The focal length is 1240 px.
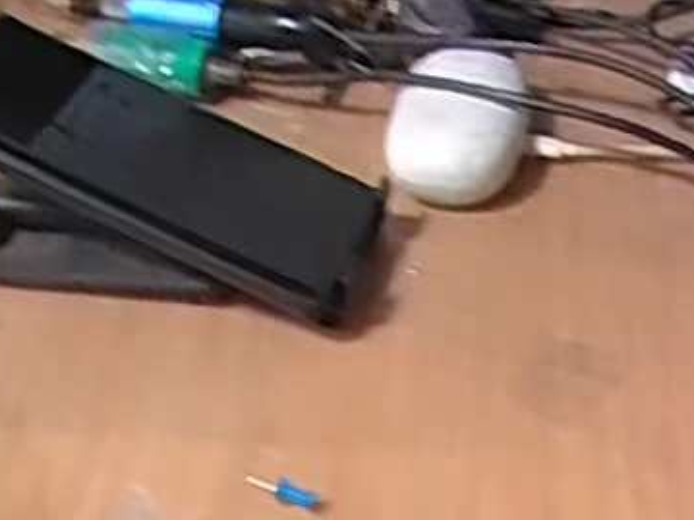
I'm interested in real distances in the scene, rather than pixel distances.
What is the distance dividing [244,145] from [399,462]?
0.154 meters

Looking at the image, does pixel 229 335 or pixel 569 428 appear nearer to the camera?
pixel 569 428

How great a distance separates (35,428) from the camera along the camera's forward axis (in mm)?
423

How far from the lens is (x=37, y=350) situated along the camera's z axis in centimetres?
45.5

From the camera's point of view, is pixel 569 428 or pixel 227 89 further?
pixel 227 89

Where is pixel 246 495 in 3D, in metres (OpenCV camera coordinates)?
(-0.031, 0.074, 0.388)

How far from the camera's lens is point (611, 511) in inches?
14.74

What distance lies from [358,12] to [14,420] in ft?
0.974

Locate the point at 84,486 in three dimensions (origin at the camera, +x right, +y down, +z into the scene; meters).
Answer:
(-0.084, 0.072, 0.401)

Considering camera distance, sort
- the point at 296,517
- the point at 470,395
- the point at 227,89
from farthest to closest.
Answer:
1. the point at 227,89
2. the point at 470,395
3. the point at 296,517

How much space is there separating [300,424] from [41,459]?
0.086m

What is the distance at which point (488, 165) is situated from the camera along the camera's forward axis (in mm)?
486

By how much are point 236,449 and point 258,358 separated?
0.042 meters

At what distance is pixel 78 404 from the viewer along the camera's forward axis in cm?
43.1

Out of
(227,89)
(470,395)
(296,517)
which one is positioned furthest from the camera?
(227,89)

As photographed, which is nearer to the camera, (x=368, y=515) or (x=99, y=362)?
(x=368, y=515)

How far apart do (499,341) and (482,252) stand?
51 mm

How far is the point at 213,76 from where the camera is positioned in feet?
1.879

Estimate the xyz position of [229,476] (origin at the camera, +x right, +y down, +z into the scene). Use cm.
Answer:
(-3.8, 6.9, 39.6)

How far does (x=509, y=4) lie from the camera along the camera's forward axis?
59.9cm

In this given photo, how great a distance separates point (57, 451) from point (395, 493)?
0.115 m

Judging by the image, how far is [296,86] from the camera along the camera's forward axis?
577 millimetres

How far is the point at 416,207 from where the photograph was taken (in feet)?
1.658
